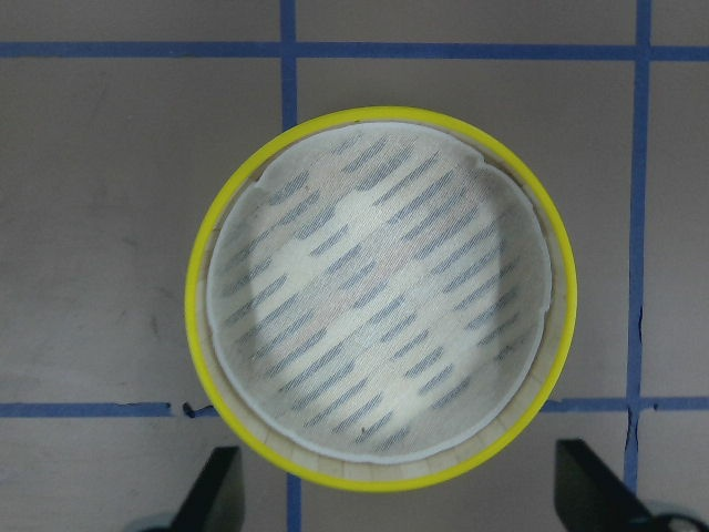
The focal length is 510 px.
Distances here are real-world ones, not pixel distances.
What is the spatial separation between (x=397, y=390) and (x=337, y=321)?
5.9 centimetres

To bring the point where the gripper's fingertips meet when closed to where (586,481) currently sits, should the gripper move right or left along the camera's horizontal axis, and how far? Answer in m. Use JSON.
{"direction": "right", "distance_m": 0.044}

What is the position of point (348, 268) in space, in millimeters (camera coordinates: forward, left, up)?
(325, 8, -4)

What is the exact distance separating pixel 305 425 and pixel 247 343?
6.4 centimetres

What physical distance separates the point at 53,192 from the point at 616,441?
422 millimetres

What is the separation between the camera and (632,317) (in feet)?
1.166

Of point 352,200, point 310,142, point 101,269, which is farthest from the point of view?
point 101,269

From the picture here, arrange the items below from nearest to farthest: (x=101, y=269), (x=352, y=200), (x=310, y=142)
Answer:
1. (x=310, y=142)
2. (x=352, y=200)
3. (x=101, y=269)

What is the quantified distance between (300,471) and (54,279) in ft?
0.680

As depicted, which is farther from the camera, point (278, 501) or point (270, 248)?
point (278, 501)

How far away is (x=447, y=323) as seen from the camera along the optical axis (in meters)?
0.329

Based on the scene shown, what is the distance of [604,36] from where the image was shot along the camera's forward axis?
33.9 cm

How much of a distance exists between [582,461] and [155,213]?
0.298 m

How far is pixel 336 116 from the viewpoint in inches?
11.40

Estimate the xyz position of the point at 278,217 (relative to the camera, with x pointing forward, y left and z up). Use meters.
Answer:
(0.318, 0.051, 0.028)

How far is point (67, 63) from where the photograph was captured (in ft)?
1.085

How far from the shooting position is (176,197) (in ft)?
1.117

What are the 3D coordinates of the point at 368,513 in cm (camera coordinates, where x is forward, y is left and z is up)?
(36.2, -0.5, -17.8)

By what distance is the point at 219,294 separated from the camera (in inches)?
12.24

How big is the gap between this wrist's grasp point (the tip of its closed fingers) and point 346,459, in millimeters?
177

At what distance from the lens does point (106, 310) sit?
34.5 cm

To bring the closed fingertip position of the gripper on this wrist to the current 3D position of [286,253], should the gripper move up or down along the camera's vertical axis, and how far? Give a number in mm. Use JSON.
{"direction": "up", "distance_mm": 66}

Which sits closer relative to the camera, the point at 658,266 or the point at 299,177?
the point at 299,177

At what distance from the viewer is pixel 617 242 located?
0.351 metres

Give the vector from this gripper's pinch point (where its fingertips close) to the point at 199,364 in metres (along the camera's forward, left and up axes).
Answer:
(0.130, 0.102, 0.003)

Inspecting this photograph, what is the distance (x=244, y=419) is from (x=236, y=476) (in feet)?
0.554
